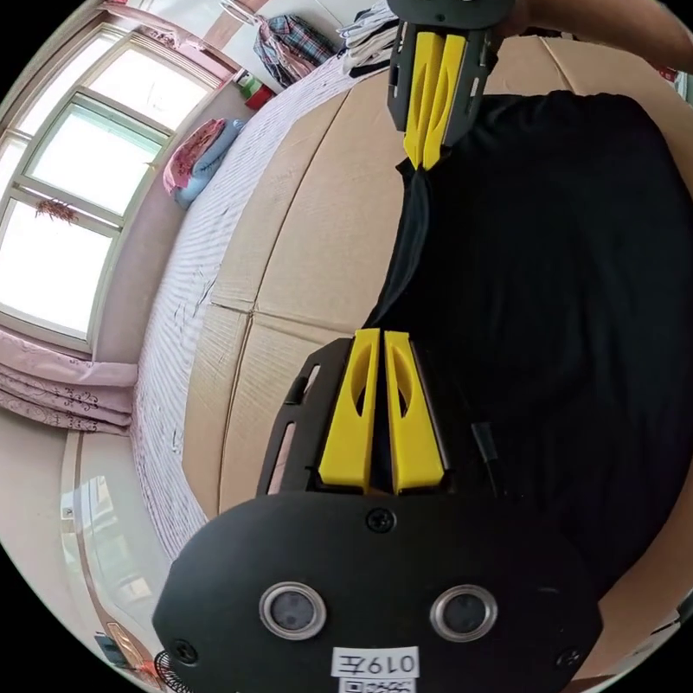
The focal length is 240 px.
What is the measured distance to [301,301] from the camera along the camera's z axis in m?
0.36

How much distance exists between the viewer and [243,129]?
1316 millimetres

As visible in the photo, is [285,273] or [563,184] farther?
[285,273]

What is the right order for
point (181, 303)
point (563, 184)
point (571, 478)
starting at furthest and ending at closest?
1. point (181, 303)
2. point (563, 184)
3. point (571, 478)

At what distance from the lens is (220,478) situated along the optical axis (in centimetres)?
46.0

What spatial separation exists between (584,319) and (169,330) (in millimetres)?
1398

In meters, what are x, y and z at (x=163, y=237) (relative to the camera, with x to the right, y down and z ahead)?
(-1.547, -0.861, 1.583)

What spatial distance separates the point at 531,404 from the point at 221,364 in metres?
0.54

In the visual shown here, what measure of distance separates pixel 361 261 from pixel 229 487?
1.627 feet

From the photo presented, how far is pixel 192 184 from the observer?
132.9 cm

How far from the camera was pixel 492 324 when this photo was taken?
176 millimetres

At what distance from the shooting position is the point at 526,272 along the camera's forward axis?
16.2cm

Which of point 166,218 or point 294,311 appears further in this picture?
point 166,218

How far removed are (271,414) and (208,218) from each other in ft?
3.73

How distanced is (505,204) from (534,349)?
0.14 meters

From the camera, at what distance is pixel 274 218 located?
0.49 m

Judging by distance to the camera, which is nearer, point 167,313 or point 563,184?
point 563,184

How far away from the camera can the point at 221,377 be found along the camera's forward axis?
494 millimetres

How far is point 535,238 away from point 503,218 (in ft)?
0.13

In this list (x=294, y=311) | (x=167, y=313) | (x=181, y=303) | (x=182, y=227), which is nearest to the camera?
(x=294, y=311)

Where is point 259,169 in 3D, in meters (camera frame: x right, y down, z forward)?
(-0.354, -0.667, 0.756)

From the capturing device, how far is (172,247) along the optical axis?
1609 mm

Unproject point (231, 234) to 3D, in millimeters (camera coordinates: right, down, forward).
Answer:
(-404, -377, 738)
